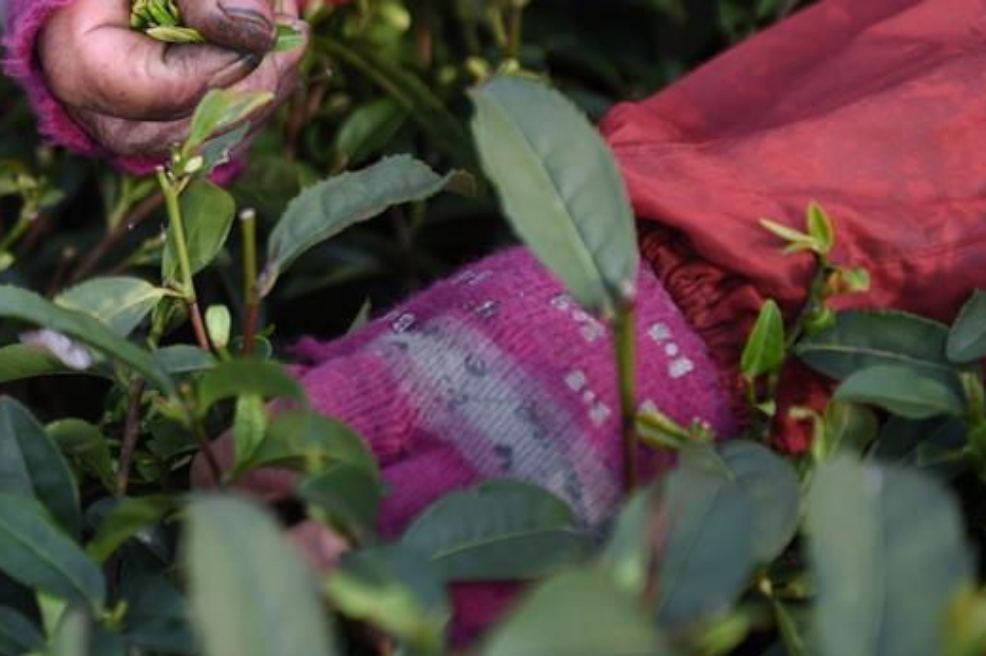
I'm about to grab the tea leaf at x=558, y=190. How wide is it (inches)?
approx. 1.1 in
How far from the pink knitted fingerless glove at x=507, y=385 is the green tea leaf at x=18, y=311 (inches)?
approx. 5.3 in
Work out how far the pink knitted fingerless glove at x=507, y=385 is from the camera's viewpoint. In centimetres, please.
approx. 64.4 cm
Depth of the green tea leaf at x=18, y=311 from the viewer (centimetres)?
approx. 58.7 cm
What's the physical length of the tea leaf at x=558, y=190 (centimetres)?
approx. 6.0 cm
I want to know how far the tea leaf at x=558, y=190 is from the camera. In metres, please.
approx. 0.592 m
